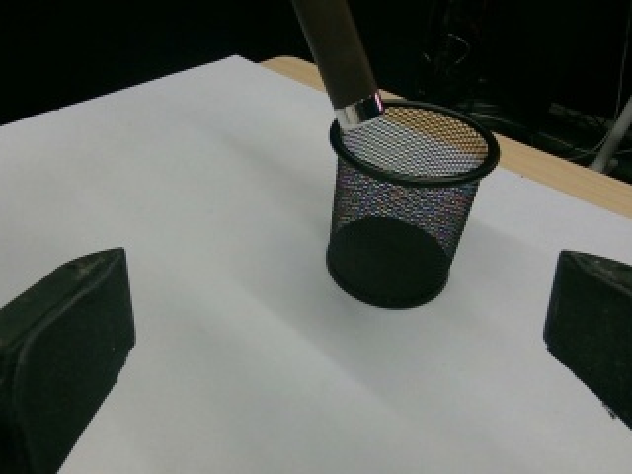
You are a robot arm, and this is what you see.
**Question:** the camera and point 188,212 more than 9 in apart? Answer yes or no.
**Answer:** Yes.

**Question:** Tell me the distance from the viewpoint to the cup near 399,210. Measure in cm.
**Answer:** 21.6 cm.

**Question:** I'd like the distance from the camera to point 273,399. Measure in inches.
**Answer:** 8.7 in.

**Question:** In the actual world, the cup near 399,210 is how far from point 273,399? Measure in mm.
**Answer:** 116 mm.

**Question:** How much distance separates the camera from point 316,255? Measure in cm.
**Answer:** 30.0 cm.

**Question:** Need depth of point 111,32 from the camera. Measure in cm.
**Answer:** 75.7 cm.

